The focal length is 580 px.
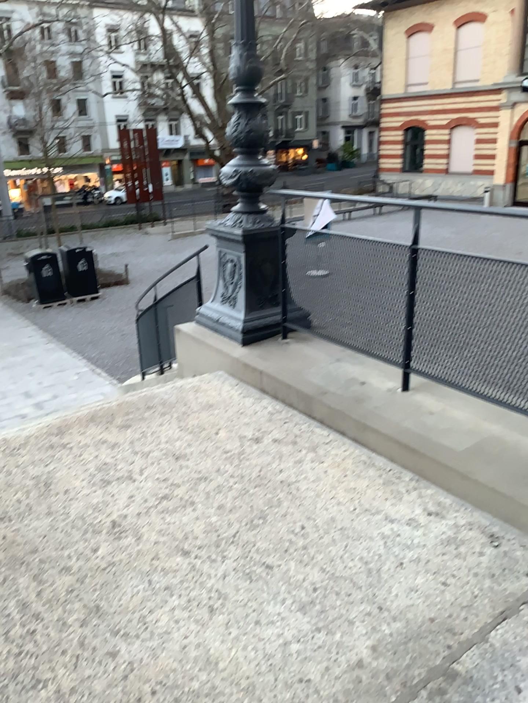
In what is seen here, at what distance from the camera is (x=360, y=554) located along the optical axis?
2.19 metres

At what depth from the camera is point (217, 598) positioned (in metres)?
2.01

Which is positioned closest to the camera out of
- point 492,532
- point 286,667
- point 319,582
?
point 286,667

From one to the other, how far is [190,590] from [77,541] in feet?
1.85

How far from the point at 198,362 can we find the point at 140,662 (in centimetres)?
264

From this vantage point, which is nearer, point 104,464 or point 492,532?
point 492,532

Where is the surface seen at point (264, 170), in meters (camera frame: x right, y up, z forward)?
(0.01, 1.16, 3.89)

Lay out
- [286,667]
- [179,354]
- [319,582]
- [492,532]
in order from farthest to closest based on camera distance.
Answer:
[179,354] > [492,532] > [319,582] > [286,667]

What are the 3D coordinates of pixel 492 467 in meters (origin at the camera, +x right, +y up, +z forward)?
(0.97, -0.52, 2.48)

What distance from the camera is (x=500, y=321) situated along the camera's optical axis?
2625mm

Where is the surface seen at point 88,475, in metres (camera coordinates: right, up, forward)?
(-0.84, -0.63, 2.79)

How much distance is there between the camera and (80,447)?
3059 mm

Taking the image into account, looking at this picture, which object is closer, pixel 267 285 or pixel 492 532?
pixel 492 532

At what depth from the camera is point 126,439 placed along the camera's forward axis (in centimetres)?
312

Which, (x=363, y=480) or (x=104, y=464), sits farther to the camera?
(x=104, y=464)

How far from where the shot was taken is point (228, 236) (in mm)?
4062

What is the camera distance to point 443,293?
288 centimetres

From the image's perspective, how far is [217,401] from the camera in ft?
11.5

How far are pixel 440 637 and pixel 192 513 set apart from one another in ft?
3.57

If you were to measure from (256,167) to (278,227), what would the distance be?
1.39 feet

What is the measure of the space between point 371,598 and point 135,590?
83cm

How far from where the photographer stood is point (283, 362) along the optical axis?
3631 millimetres

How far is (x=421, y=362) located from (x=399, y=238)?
2.18ft
